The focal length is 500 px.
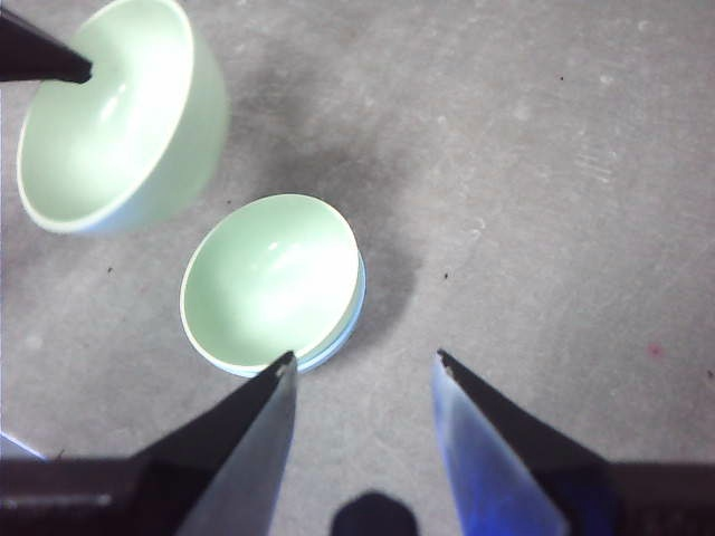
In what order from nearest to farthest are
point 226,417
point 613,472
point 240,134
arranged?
point 613,472, point 226,417, point 240,134

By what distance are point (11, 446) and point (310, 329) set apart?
254 mm

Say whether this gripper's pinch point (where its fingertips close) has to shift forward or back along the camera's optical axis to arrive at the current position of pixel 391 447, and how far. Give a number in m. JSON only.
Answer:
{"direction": "forward", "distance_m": 0.227}

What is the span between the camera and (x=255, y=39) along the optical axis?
1.875ft

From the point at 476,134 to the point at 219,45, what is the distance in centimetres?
31.6

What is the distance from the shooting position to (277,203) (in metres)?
0.39

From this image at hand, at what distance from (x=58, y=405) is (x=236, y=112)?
0.32 meters

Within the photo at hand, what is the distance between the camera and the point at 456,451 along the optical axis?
11.4 cm

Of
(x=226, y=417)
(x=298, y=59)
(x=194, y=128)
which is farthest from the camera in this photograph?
(x=298, y=59)

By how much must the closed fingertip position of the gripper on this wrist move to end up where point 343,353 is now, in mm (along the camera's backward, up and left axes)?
(-262, -43, 18)

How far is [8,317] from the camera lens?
0.45m

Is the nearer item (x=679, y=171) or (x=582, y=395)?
(x=582, y=395)

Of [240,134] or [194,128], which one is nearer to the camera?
[194,128]

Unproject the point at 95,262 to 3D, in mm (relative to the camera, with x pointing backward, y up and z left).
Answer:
(-463, 3, 248)

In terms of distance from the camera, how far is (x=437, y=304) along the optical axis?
0.40 metres

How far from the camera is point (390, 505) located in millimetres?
344

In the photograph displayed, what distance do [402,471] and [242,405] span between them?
0.933 ft

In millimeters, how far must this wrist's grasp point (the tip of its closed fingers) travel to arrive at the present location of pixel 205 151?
196

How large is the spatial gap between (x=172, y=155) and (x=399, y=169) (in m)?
0.24

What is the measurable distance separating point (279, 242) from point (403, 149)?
15.3 centimetres

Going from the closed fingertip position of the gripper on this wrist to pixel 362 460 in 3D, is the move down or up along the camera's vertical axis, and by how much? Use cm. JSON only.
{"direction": "down", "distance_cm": 11.2}

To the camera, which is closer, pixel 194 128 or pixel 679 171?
pixel 194 128

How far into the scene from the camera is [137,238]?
18.52 inches

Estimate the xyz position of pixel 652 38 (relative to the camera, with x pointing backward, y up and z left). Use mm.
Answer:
(-494, 223, -280)

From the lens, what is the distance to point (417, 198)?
0.45 m

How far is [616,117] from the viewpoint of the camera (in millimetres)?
459

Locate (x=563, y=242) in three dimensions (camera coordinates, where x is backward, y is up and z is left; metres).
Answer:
(-0.410, 0.019, -0.160)
